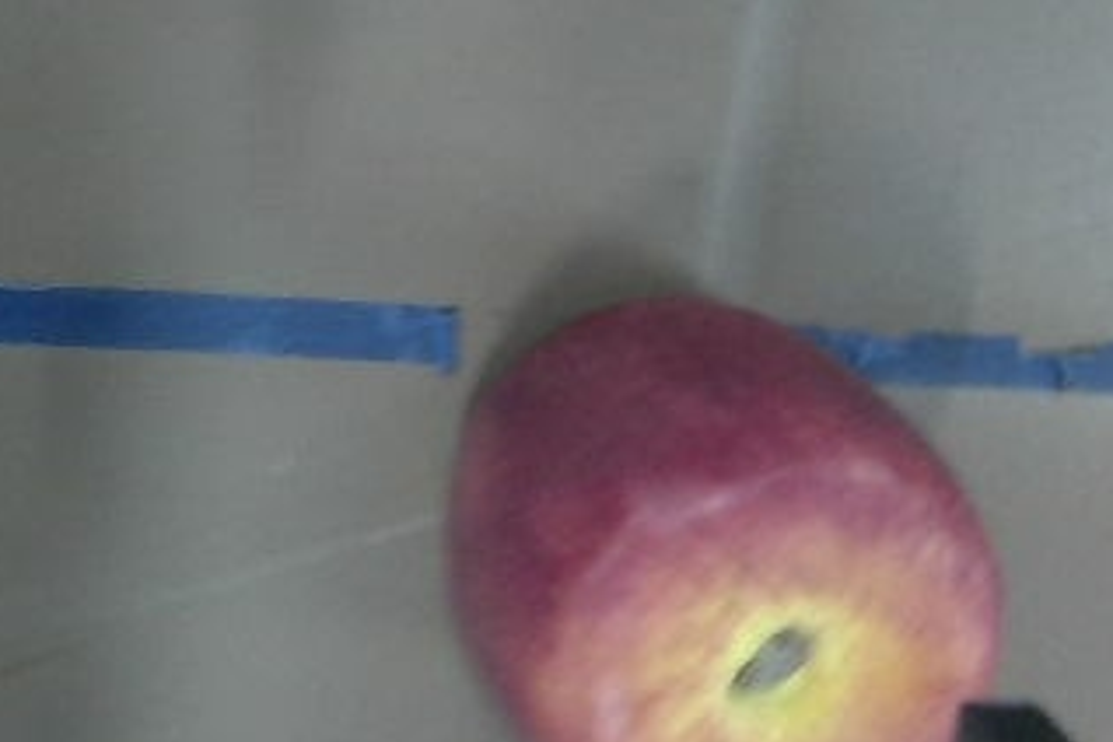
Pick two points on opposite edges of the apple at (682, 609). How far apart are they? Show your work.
True size ≈ 6.5 cm
Edges: (529, 741), (904, 420)
Size in pixels = √((904 − 529)² + (741 − 420)²) = 494 px
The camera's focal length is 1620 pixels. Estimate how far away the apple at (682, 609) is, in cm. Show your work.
Distance from the camera = focal length × true size / size in pixels = 1620 × 6.5 / 494 = 21.3 cm
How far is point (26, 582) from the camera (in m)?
0.258
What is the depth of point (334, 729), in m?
0.276
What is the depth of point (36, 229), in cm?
24.0
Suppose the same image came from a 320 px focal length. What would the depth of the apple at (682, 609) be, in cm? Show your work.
Distance from the camera = focal length × true size / size in pixels = 320 × 6.5 / 494 = 4.2 cm
